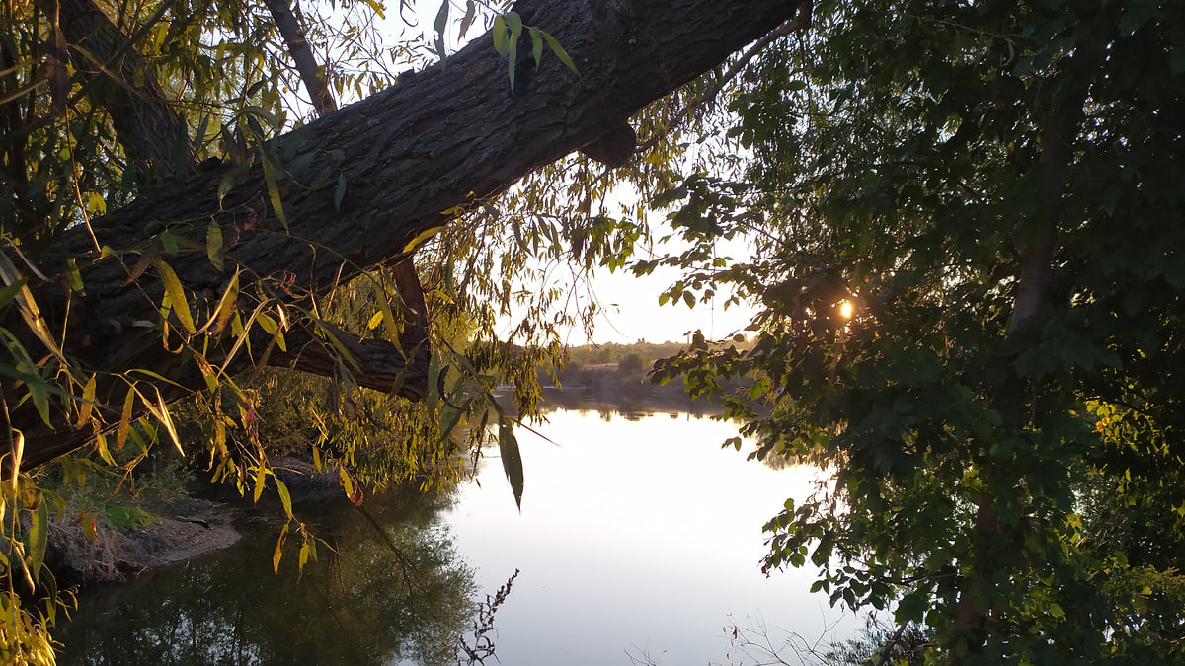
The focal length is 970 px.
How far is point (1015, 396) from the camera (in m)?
1.23
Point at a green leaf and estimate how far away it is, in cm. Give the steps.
Pixel: (511, 460)
Edges: (503, 418), (521, 510)
Size in pixels = sqrt((521 - 503)^2 + (510 - 418)^2) = 94 px
Actual size: about 9.0 cm
Depth = focal length * actual size / size in pixels = 970 * 9.0 / 94 = 92.9 cm
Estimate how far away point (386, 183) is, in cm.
111.0
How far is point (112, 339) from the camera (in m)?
1.06
